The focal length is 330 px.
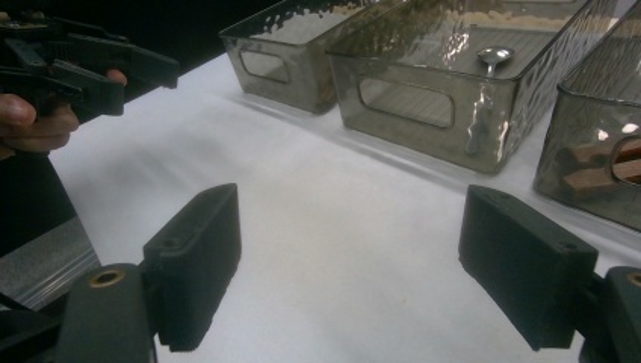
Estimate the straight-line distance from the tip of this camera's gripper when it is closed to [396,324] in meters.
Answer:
0.101

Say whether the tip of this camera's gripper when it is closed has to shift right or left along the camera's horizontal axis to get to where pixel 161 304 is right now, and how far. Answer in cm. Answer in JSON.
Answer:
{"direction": "left", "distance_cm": 4.1}

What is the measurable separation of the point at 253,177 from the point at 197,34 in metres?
0.916

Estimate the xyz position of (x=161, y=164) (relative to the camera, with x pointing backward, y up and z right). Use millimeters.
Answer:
(-348, 20, -168)

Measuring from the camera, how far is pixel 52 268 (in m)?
1.226

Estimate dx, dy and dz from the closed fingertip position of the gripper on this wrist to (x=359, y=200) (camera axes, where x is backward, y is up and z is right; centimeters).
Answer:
(-13.8, -0.5, 2.1)

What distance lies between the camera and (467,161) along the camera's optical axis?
239mm

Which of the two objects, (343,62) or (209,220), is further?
(343,62)

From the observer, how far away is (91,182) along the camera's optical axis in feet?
1.154

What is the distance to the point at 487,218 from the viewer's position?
0.084m

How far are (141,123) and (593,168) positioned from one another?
0.464m

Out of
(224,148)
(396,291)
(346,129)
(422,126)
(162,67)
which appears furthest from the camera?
(224,148)

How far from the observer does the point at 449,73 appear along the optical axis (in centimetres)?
20.6

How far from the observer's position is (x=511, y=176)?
0.234 m

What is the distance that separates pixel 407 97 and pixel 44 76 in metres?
0.289

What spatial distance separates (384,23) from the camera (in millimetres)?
318

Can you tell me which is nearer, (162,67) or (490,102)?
(490,102)

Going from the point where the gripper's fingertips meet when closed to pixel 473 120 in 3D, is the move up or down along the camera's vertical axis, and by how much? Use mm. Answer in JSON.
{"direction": "up", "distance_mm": 49}

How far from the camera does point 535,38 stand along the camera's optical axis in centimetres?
37.0

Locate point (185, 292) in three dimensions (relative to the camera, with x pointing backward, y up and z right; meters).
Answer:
(-0.065, -0.022, -0.027)

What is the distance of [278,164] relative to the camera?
0.305 metres

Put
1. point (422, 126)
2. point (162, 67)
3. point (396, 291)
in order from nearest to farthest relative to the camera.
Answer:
1. point (396, 291)
2. point (422, 126)
3. point (162, 67)

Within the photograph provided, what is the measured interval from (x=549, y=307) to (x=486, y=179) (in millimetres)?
187

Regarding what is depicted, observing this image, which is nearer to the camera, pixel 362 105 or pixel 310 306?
pixel 310 306

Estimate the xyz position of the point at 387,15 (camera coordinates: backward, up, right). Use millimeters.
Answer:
(-316, 162, 67)

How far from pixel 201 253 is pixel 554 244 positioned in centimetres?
7.3
